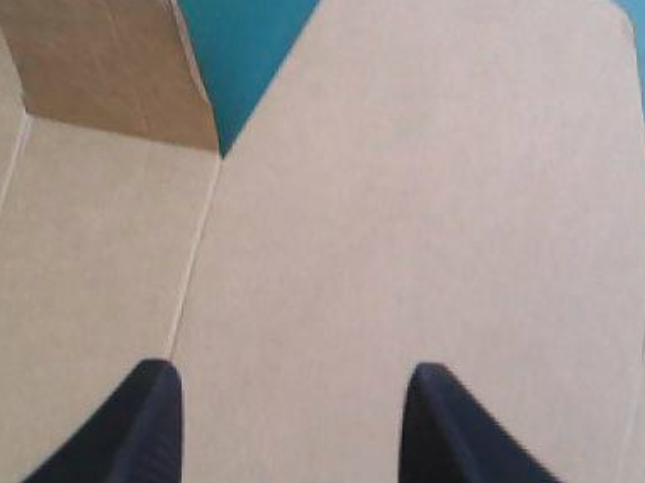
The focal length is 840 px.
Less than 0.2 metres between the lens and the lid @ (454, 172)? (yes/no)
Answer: No
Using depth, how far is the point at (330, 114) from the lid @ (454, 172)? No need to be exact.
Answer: My estimate is 6 centimetres.
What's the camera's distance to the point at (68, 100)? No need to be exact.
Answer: The point at (68, 100) sits about 37 centimetres away.
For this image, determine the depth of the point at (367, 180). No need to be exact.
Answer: Roughly 35 centimetres.
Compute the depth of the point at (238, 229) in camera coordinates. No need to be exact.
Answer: About 36 centimetres.
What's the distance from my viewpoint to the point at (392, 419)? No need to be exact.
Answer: About 34 centimetres.
